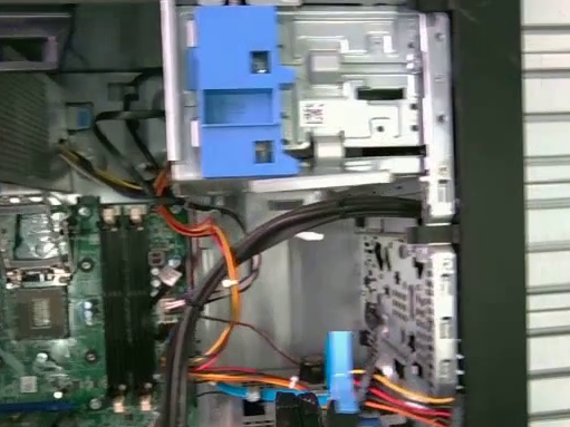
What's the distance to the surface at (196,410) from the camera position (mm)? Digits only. 357
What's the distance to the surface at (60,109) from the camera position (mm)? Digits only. 346
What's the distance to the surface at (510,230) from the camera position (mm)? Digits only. 222
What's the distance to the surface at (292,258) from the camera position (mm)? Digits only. 383
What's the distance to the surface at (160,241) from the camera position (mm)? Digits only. 355
